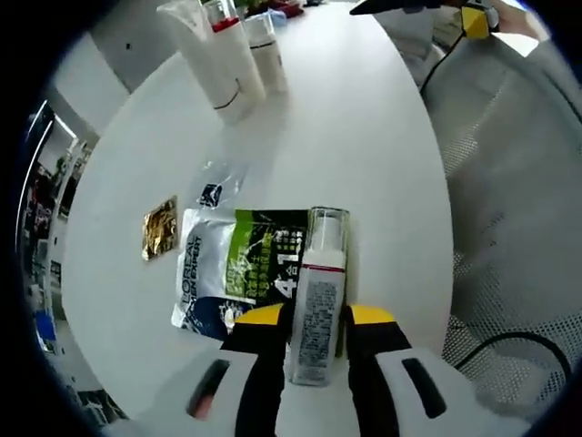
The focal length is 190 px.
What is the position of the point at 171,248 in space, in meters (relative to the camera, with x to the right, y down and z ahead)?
(-0.147, 0.026, 0.164)

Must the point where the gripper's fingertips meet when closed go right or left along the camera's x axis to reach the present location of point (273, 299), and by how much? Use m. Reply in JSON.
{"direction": "left", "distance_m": 0.026}

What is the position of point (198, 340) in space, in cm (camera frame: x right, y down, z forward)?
(-10.4, 10.8, 13.3)

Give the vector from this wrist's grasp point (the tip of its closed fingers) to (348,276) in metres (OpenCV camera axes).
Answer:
(0.032, -0.011, 0.016)

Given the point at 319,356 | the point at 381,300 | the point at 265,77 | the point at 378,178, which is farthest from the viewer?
the point at 265,77

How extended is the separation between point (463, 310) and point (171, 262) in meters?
0.29

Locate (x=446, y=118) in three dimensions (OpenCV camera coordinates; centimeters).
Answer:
(17.9, -13.8, 17.6)

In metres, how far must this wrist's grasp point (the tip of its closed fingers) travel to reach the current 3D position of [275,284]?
0.03

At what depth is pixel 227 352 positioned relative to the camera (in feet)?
0.20

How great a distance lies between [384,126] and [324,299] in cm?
18.5

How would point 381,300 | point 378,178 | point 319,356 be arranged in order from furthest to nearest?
point 378,178
point 381,300
point 319,356

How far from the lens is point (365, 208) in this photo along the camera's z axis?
0.508 feet

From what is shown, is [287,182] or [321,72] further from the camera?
[321,72]

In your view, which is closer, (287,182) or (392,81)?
(287,182)

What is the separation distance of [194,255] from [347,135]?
19.3 cm

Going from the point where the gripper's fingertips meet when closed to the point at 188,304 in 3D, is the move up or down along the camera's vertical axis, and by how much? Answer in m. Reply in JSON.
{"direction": "down", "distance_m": 0.025}

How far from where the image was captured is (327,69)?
231 mm

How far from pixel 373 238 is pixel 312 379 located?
113 mm

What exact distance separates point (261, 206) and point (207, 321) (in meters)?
0.12

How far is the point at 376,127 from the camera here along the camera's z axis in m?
0.18

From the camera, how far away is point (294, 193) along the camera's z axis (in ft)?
0.54

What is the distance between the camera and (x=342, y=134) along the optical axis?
182 millimetres

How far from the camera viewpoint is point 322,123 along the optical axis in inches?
7.45

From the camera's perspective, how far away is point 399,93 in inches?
7.89

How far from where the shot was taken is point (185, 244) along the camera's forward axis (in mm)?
161

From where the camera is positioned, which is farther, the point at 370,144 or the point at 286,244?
the point at 370,144

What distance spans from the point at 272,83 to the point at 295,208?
17.2 cm
